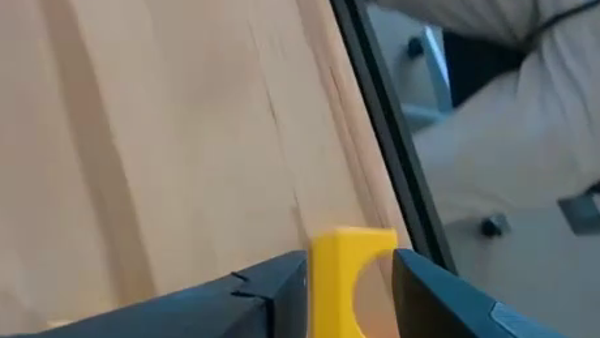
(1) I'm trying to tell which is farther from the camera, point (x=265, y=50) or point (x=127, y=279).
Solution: Point (x=265, y=50).
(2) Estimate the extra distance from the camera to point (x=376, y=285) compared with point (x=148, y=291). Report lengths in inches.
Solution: 1.3 in.
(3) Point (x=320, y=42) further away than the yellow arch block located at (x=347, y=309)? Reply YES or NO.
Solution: YES.
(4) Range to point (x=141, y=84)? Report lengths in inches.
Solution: 7.7 in.
